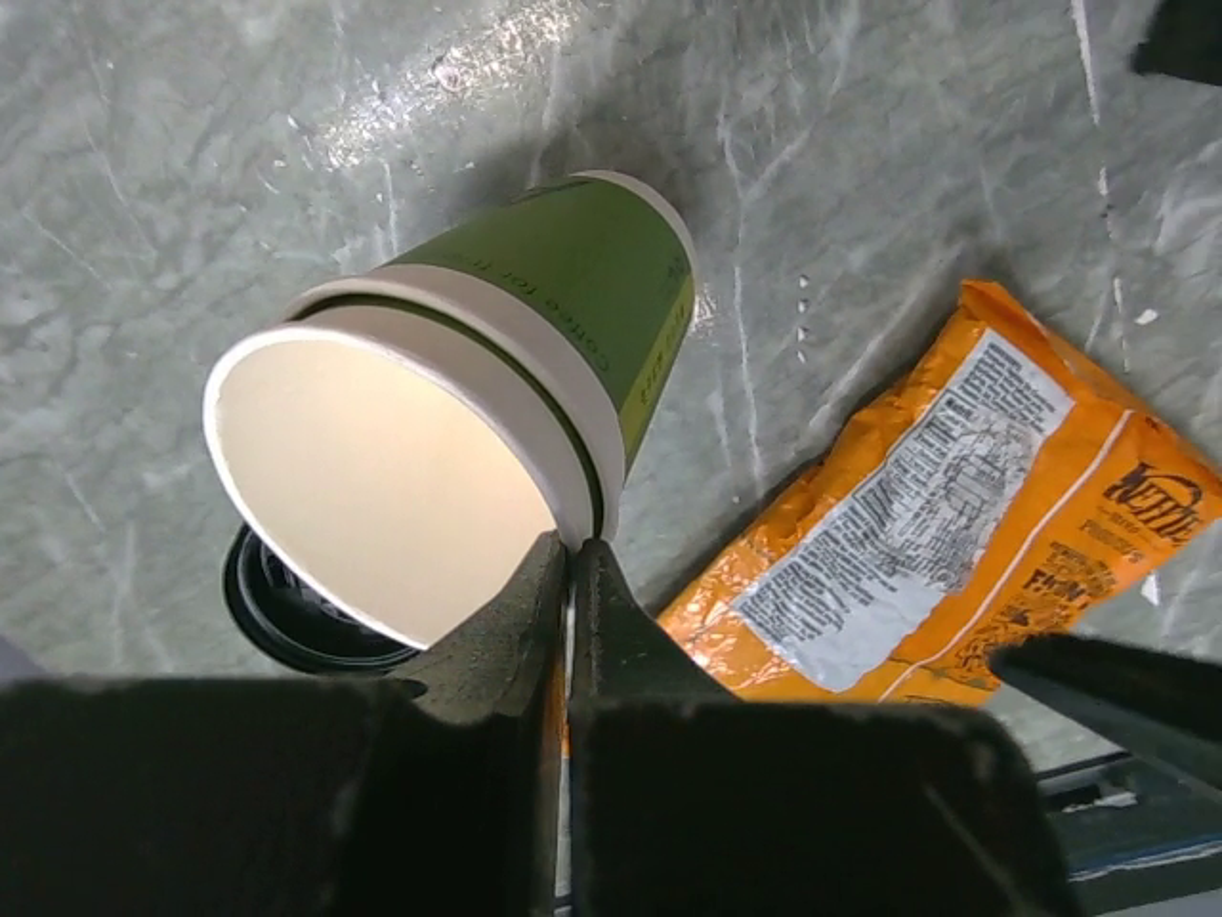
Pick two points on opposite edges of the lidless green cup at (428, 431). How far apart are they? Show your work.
Actual span ≈ 13.2 cm
Edges: (258, 535), (692, 272)
Span in the image = sqrt((692 - 258)^2 + (535 - 272)^2) = 507 px
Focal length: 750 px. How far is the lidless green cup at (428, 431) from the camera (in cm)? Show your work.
Distance from the camera = focal length * actual span / span in the image = 750 * 13.2 / 507 = 19.5 cm
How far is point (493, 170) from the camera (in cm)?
24.5
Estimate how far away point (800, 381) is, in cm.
28.4
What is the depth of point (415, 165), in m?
0.244
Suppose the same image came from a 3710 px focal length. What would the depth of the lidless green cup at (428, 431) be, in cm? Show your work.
Distance from the camera = focal length * actual span / span in the image = 3710 * 13.2 / 507 = 96.6 cm
